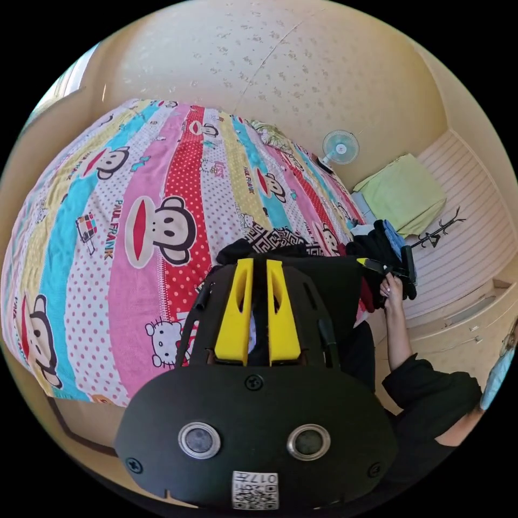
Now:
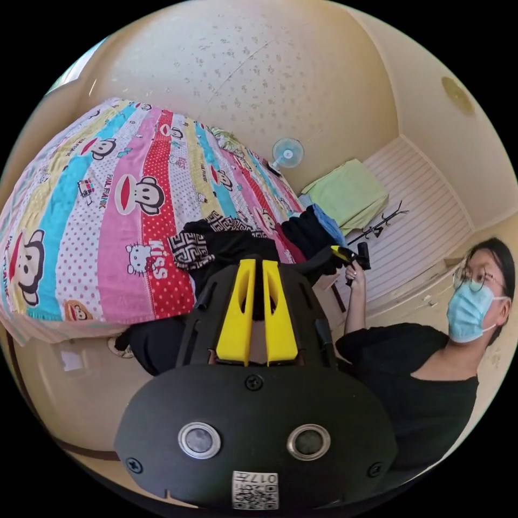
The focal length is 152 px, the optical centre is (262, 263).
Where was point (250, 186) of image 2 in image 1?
[305, 192]
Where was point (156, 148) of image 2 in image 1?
[184, 152]
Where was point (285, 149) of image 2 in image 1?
[337, 143]
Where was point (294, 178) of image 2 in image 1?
[348, 175]
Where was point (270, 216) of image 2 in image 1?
[331, 232]
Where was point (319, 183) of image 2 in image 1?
[372, 180]
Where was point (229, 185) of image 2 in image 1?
[282, 195]
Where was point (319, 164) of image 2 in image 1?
[372, 159]
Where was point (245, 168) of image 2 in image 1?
[296, 167]
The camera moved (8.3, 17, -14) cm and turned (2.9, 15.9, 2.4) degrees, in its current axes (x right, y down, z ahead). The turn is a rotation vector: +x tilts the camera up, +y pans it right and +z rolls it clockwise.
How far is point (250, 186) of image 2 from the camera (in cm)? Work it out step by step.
In image 1: (305, 192)
Lens distortion: too large to triangulate
Estimated depth ≈ 95.8 cm
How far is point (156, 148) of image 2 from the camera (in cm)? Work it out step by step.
In image 1: (184, 152)
Lens distortion: too large to triangulate
Estimated depth ≈ 50.3 cm
